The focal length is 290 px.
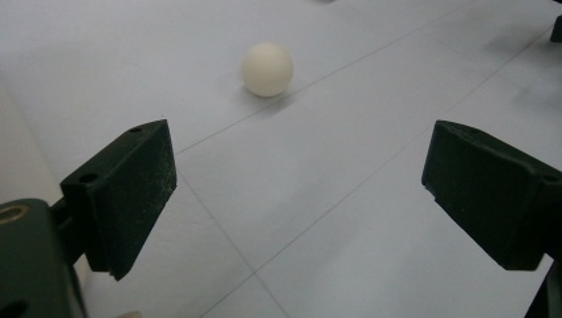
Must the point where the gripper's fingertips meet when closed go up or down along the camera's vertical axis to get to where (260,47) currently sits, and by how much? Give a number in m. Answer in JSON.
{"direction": "up", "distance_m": 0.078}

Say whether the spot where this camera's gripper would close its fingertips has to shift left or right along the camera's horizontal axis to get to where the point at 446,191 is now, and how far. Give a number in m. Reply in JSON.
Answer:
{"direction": "right", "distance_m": 0.045}

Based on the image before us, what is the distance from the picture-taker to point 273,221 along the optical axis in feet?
0.553

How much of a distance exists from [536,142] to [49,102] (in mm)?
380

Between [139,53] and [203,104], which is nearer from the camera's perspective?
[203,104]

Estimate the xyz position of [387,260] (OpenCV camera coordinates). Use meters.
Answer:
(0.061, 0.058, 0.163)

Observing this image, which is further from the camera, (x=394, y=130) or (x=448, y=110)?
(x=448, y=110)

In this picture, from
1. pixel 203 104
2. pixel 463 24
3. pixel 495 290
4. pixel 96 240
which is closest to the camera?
pixel 96 240

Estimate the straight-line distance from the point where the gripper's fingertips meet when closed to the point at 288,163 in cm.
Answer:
8.7

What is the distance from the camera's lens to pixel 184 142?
19.5 centimetres

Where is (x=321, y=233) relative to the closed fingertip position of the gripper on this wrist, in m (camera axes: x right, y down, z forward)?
(0.019, 0.048, 0.060)

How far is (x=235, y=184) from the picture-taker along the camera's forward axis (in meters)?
0.180

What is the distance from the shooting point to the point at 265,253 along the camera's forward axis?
15.7 cm

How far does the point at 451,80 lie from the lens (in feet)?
0.901

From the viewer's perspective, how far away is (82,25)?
26.4 centimetres

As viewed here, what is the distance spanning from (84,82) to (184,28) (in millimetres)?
106

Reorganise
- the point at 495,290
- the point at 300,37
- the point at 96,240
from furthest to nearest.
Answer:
the point at 300,37
the point at 495,290
the point at 96,240

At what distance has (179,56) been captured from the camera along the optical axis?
0.251 meters

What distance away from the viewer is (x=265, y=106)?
0.734ft

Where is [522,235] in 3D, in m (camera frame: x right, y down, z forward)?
(0.056, 0.018, 0.066)

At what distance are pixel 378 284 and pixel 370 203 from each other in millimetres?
49

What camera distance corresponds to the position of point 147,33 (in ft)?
0.874

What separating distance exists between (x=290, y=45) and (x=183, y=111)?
0.128 m

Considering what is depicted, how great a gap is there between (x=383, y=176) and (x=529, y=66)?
0.248 m

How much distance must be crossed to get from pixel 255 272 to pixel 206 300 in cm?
2.7

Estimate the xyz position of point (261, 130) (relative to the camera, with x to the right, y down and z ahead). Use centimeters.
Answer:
(-1.4, -2.1, 20.9)
